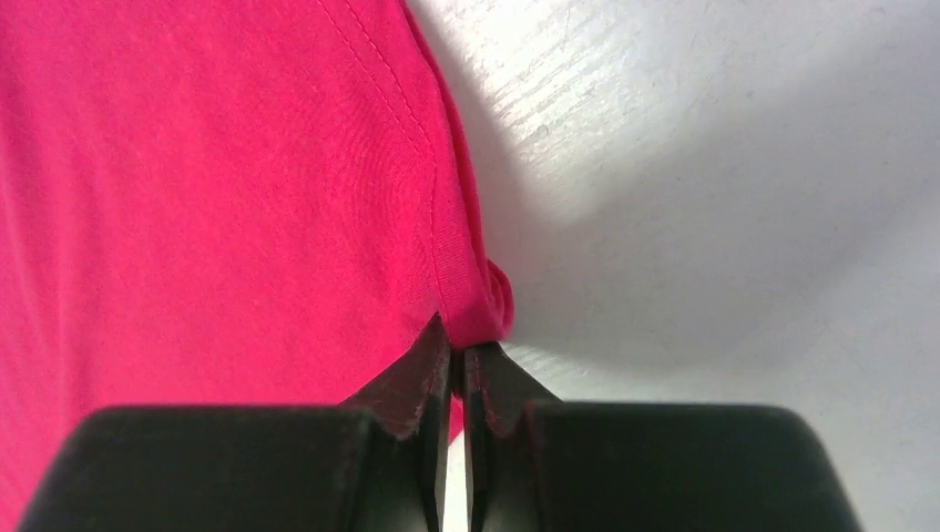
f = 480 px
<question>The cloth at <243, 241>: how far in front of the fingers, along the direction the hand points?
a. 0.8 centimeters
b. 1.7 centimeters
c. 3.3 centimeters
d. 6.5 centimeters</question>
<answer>c</answer>
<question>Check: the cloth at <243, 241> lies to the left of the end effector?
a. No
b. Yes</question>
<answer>b</answer>
